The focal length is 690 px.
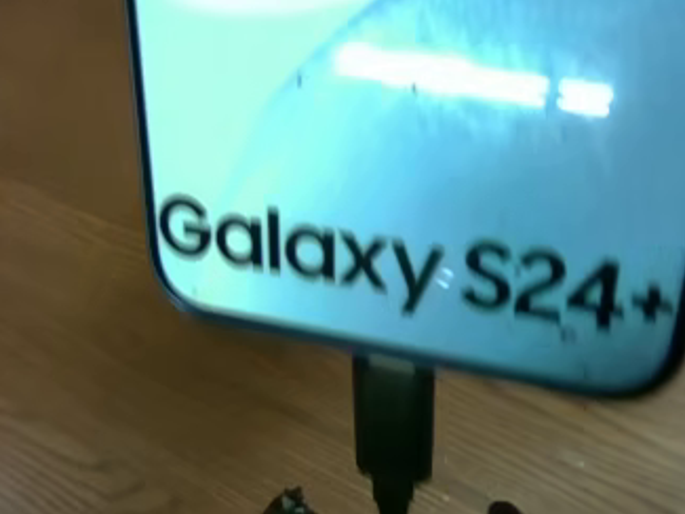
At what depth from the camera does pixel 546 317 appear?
8.0 cm

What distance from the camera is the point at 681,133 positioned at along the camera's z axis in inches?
2.70

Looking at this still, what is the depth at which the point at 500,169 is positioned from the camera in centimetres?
7.7

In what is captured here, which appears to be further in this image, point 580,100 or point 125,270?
point 125,270

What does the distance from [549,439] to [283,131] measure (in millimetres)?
350

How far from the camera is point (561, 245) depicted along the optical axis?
7.7 cm

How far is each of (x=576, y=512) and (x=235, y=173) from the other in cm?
35.0

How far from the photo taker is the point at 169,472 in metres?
0.48

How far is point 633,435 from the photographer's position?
369mm

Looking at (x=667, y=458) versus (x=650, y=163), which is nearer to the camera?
(x=650, y=163)

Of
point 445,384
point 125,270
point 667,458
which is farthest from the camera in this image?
point 125,270

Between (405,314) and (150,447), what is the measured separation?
1.473 ft

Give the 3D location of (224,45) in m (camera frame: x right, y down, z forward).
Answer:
(-0.014, -0.025, 0.084)

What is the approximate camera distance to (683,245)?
7.2cm

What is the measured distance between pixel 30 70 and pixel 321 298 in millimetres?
694

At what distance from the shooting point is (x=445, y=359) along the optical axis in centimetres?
8.6

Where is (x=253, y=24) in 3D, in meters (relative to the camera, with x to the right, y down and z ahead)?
(-0.010, -0.027, 0.082)

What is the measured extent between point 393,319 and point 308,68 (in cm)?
3.2

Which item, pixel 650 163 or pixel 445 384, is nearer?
pixel 650 163

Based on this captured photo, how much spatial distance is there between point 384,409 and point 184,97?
0.05 meters

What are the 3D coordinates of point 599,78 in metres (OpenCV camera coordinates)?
(0.027, -0.019, 0.070)

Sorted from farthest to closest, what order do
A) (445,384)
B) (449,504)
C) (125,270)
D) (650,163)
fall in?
(125,270) → (445,384) → (449,504) → (650,163)

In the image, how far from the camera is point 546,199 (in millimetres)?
76
